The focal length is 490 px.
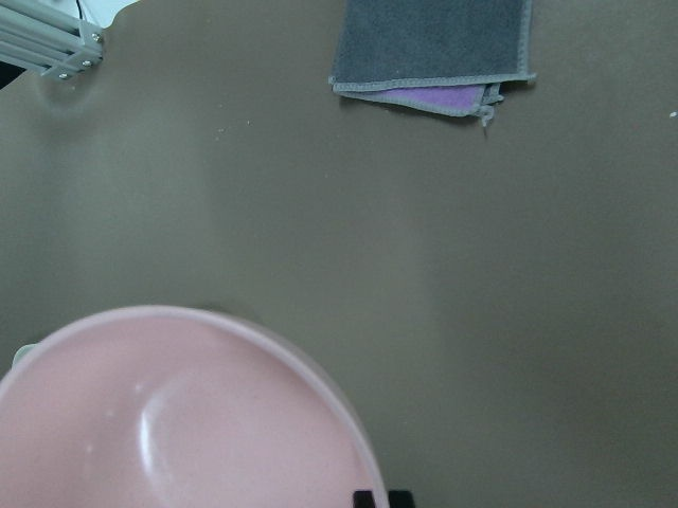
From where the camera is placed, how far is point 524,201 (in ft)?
1.018

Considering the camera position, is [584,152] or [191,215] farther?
[191,215]

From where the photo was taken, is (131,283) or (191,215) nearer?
(191,215)

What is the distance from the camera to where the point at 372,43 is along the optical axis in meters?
0.341

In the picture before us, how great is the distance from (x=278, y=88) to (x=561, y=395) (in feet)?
0.977

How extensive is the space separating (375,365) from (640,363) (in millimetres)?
167

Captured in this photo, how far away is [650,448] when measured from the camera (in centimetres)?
28.4

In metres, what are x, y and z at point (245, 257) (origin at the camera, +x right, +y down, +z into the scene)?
(-0.078, 0.004, 0.404)

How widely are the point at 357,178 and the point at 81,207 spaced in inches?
11.76

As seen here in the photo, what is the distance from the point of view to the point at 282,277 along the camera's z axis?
1.276 feet

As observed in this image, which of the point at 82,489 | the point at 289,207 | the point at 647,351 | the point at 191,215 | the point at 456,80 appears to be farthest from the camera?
the point at 191,215

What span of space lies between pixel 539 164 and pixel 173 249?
1.008 feet

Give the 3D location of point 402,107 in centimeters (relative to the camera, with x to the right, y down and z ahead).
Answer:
(4.3, -10.2, 34.3)

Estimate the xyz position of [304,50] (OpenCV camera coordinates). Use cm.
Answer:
(-2.7, -15.4, 37.3)

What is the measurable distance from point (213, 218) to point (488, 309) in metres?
0.236

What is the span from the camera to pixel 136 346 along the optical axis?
191 millimetres

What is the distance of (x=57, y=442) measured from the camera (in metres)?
0.189

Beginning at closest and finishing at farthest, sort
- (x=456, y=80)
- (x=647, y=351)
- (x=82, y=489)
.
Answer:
(x=82, y=489)
(x=647, y=351)
(x=456, y=80)

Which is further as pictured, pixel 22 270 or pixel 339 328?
pixel 22 270

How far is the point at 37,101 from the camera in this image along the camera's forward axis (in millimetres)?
509

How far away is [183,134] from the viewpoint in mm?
426

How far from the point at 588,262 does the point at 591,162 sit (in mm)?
60

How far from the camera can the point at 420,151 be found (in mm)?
338
